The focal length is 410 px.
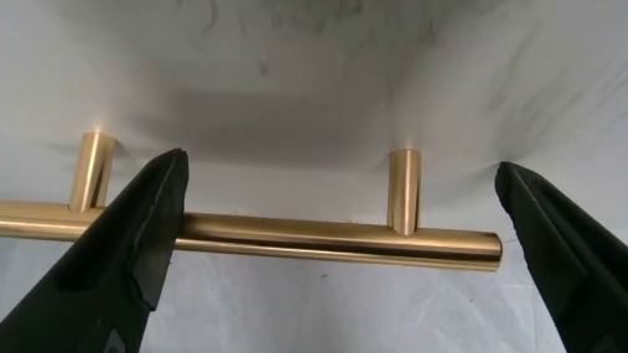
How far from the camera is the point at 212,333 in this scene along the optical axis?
50.3cm

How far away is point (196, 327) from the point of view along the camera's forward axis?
0.51m

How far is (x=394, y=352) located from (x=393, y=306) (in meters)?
0.06

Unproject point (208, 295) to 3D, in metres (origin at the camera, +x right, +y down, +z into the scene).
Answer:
(-0.134, 0.152, 0.511)

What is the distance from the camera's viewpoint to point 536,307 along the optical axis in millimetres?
493

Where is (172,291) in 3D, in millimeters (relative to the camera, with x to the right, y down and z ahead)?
(-181, 148, 513)

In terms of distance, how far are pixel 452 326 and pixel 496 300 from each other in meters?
0.06

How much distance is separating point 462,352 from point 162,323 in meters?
0.38

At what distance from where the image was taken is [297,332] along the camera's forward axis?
1.638 ft

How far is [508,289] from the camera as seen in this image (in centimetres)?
50.1

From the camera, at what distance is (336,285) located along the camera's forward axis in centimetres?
50.7

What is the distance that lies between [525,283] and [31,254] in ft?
2.11

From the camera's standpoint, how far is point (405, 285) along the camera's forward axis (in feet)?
1.65

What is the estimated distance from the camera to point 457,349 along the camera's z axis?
489 mm

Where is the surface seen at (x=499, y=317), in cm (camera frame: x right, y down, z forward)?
(23.1, 17.6, 49.5)

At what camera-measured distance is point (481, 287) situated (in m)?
0.50
